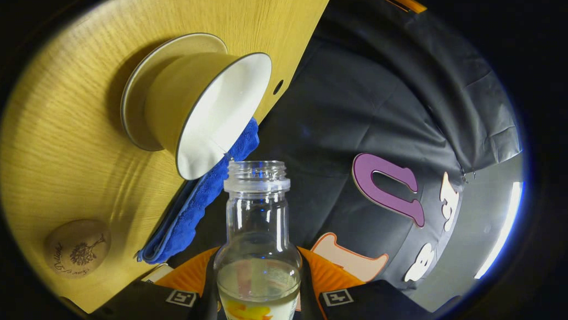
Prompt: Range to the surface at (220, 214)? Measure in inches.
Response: About 19.0 inches

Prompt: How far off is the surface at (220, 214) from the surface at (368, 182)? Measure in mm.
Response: About 502 millimeters

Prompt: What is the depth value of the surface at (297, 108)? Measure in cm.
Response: About 56.9 centimeters

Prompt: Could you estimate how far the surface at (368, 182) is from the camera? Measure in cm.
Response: About 55.9 centimeters

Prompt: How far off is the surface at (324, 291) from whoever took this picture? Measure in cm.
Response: About 6.9 centimeters

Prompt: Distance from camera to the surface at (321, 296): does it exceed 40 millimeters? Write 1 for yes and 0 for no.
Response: 1

